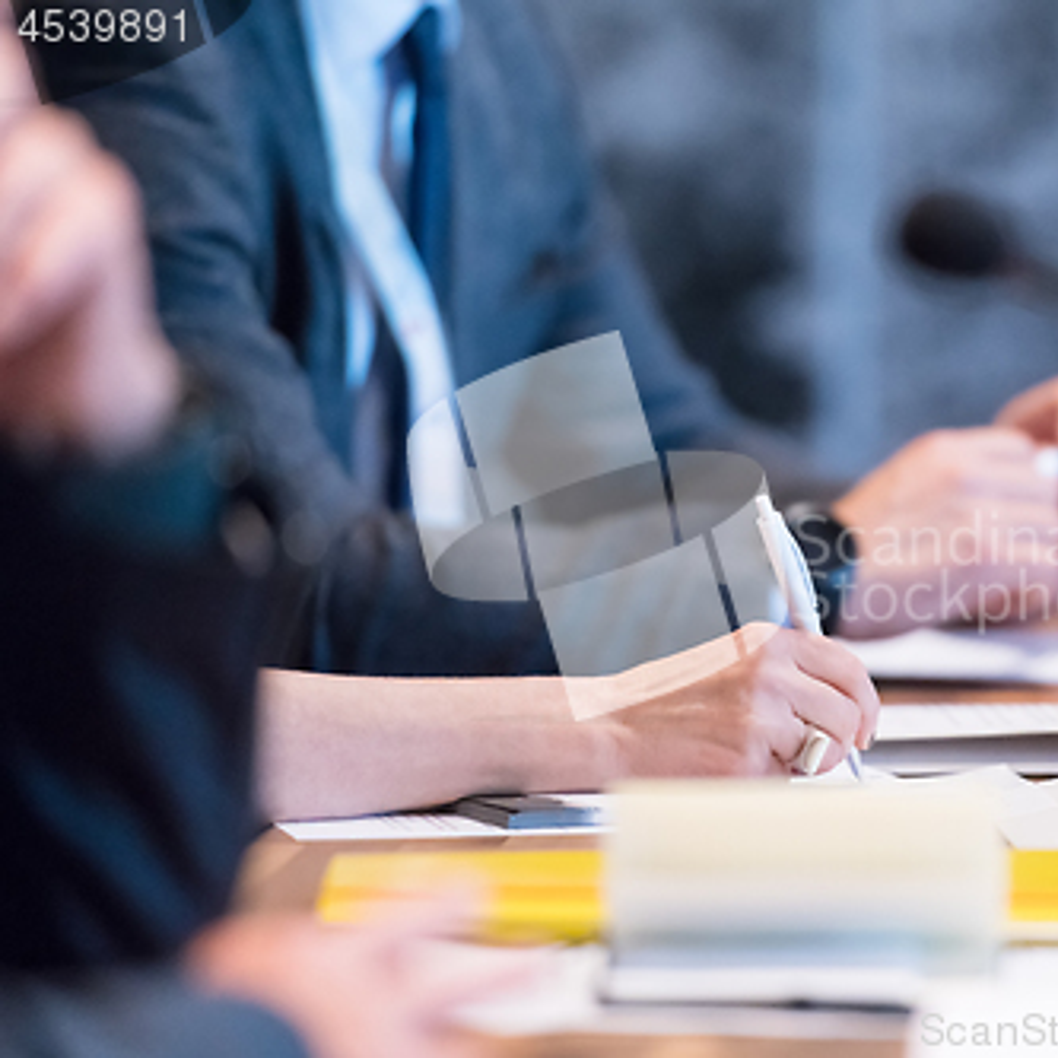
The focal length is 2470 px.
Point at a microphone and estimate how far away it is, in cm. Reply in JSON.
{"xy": [983, 249], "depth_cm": 131.5}
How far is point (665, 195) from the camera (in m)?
2.225
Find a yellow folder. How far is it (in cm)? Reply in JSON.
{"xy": [579, 913], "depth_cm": 80.9}
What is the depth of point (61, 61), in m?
1.292
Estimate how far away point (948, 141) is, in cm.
222.7
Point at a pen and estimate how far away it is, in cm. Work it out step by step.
Pixel: (799, 614)
Opposite edges: (764, 494), (856, 779)
Size in pixels = sqrt((856 - 764)^2 + (779 - 494)^2) = 299 px
Real size: about 11.6 cm
Depth = focal length * real size / size in pixels = 2470 * 11.6 / 299 = 95.8 cm
